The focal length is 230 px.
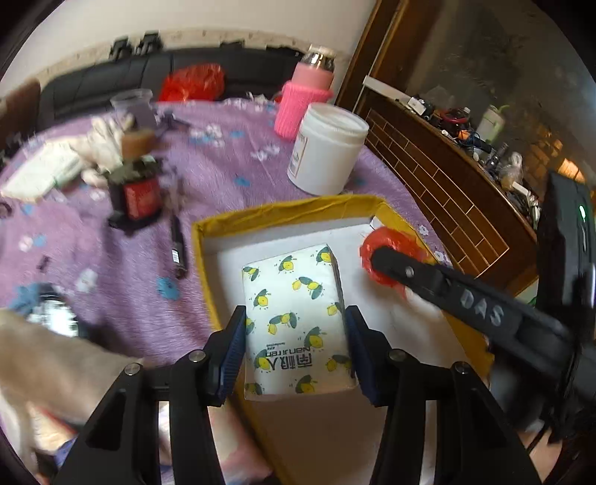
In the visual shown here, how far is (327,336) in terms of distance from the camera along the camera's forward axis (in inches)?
3.64

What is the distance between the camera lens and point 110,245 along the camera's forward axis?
166mm

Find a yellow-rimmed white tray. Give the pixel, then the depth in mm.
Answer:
[283,213], 213 mm

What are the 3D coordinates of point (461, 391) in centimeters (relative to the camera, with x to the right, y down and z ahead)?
(5.4, 4.6, 5.0)

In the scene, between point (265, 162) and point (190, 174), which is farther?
point (265, 162)

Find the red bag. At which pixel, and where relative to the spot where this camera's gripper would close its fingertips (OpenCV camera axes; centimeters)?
(380, 236), offset (6.4, -4.6, 3.6)

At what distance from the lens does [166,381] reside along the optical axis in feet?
0.203

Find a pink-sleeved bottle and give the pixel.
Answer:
(306,101)

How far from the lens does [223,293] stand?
183 millimetres

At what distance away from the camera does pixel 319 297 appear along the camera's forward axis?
3.99 inches

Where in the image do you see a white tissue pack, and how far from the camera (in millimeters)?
(294, 317), 100 millimeters

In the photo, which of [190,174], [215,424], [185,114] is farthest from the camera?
[185,114]

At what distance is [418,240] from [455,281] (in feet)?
0.584

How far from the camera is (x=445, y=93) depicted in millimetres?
756

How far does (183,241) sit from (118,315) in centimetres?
9.3

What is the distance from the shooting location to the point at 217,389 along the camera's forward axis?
0.063 metres

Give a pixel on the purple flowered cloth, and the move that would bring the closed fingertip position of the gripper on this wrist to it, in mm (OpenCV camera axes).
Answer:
(112,269), offset (-165, -19, 25)

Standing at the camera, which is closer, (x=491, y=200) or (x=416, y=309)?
(x=416, y=309)

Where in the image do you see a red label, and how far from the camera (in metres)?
[136, 187], 0.162 metres

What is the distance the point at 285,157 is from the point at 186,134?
0.588ft

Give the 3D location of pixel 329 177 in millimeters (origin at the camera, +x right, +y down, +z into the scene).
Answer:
(42, -94, 279)

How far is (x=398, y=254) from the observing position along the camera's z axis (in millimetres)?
137

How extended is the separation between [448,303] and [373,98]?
51.67 inches
